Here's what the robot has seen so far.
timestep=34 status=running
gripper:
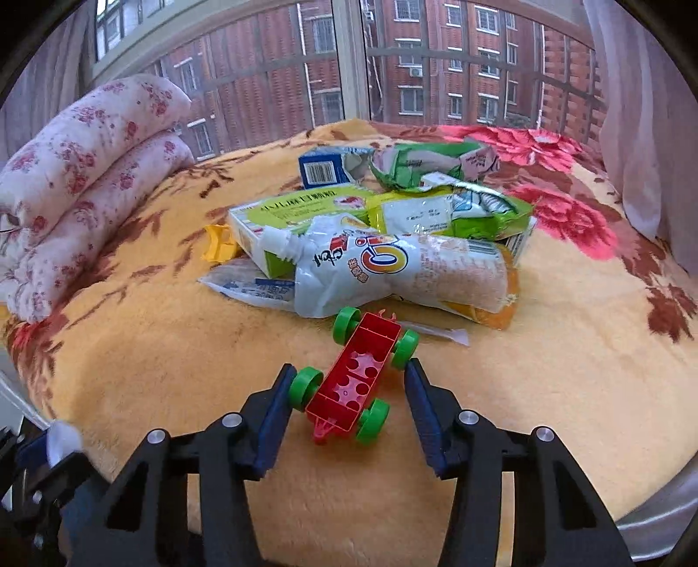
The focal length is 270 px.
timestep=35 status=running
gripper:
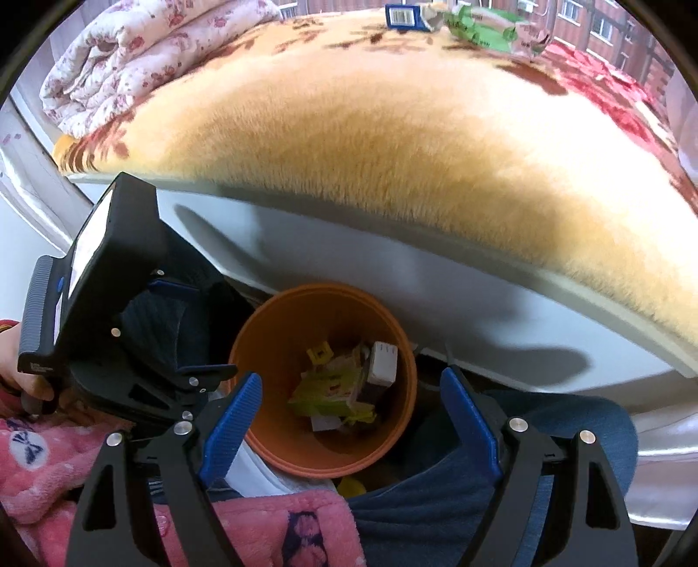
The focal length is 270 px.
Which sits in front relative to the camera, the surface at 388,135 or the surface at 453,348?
The surface at 388,135
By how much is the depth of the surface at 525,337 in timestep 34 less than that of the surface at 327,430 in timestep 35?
313 mm
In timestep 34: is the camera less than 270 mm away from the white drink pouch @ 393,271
Yes
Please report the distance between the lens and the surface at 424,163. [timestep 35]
Approximately 106 mm
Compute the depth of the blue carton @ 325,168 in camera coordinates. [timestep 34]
Approximately 289 mm
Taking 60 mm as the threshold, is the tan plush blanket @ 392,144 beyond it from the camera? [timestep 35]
Yes
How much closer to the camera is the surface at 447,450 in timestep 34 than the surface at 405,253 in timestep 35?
153 mm
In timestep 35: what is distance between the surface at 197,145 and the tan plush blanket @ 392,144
Approximately 145 mm
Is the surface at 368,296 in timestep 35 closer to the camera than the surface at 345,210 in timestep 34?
No
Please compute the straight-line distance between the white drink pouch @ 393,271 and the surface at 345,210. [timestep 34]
Approximately 95 mm
